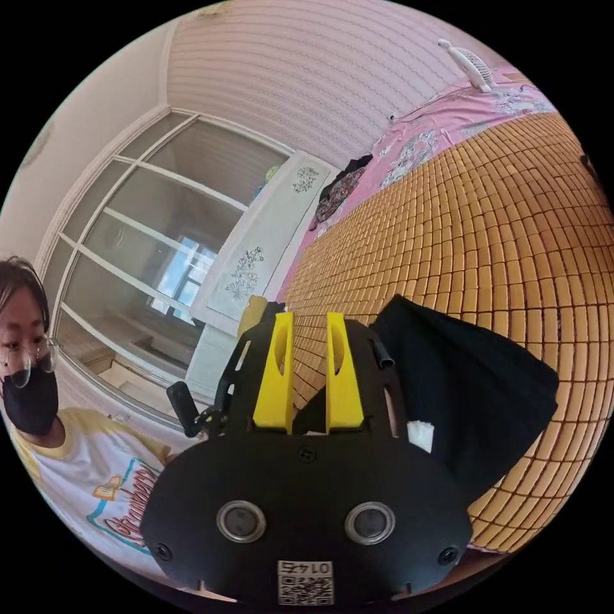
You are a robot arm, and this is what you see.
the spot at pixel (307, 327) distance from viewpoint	29 in.
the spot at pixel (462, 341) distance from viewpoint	8 in.
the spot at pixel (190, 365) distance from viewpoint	54 in.
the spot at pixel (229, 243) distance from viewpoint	55 in.
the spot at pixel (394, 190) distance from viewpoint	23 in.
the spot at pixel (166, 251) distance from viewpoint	53 in.
